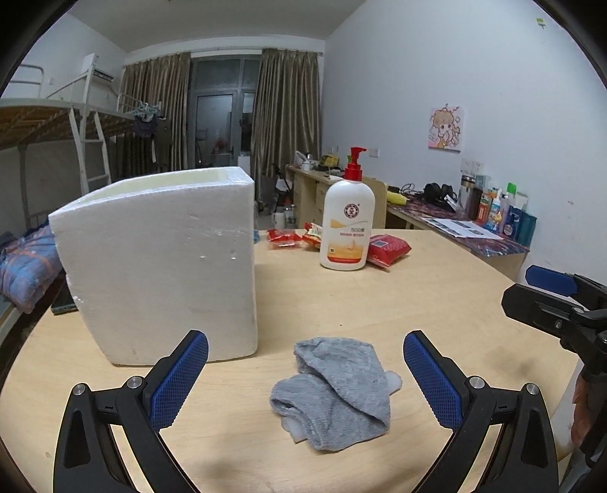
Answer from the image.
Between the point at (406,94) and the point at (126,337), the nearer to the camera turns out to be the point at (126,337).
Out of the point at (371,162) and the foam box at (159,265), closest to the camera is the foam box at (159,265).
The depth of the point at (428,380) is three inches.
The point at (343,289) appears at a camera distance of thirteen inches.
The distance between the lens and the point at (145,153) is one hundred six inches.
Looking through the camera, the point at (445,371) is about three inches away.
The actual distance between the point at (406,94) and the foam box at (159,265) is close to eighty inches.
